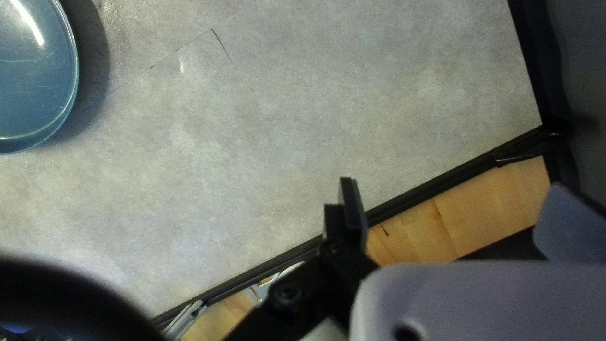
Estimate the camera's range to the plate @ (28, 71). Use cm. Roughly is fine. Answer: 38 centimeters
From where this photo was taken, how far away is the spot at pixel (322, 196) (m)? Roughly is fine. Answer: 0.46 meters
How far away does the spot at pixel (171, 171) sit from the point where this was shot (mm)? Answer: 434 millimeters
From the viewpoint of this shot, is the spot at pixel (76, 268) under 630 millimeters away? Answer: yes
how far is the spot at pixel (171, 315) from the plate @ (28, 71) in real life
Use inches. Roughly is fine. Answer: 15 inches
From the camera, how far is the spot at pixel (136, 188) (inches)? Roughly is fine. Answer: 17 inches
